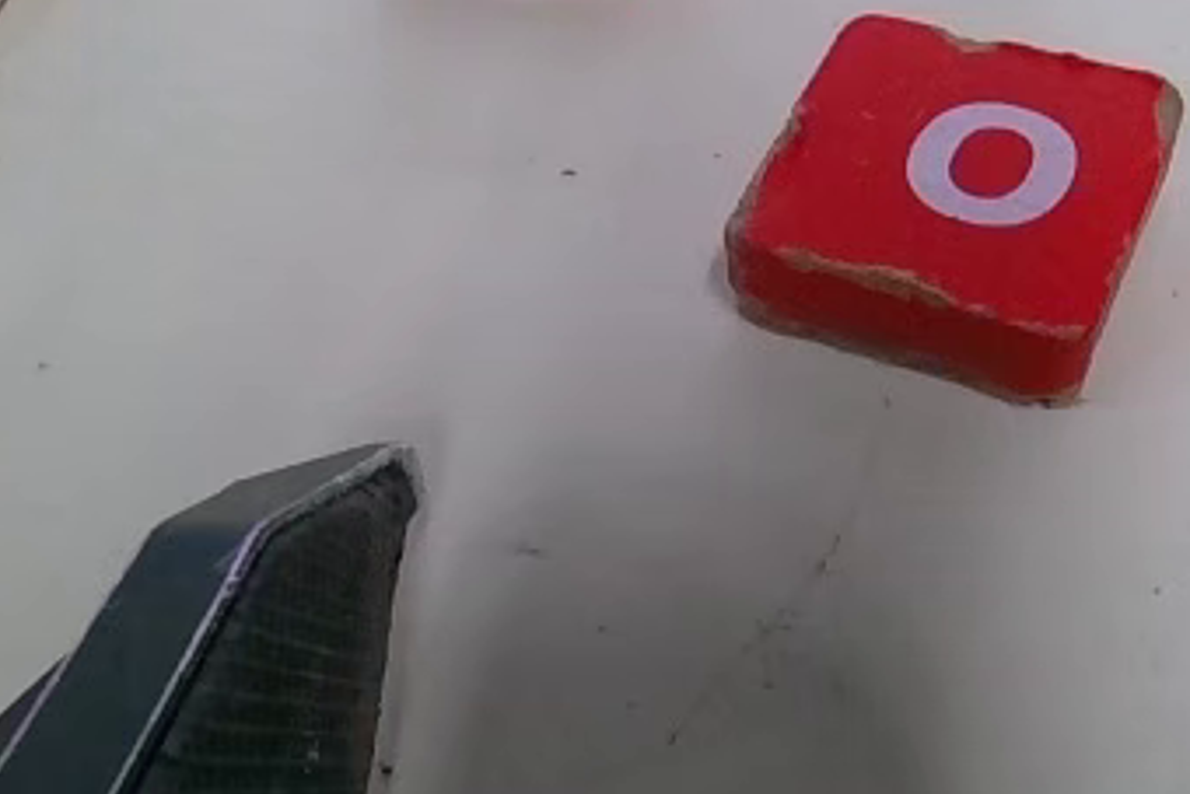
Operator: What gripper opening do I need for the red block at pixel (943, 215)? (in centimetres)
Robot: 3.0 centimetres.
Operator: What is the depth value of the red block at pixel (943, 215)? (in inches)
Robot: 4.3 inches.
